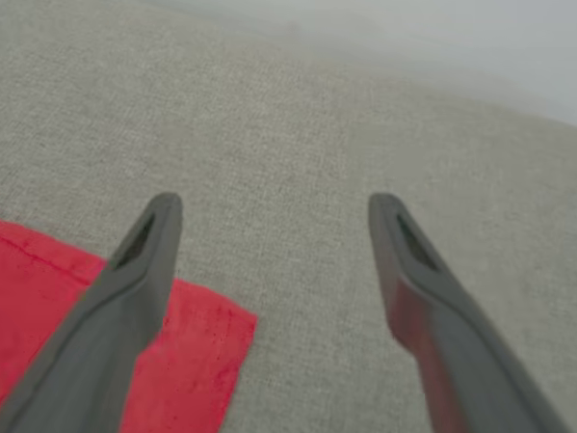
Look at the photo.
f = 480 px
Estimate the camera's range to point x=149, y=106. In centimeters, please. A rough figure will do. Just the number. 27
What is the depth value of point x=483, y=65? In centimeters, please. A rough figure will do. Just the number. 47
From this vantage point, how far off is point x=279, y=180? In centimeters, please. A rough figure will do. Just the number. 26
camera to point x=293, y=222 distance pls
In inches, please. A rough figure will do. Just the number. 10
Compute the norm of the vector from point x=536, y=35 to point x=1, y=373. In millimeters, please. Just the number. 483
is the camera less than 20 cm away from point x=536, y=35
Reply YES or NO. NO
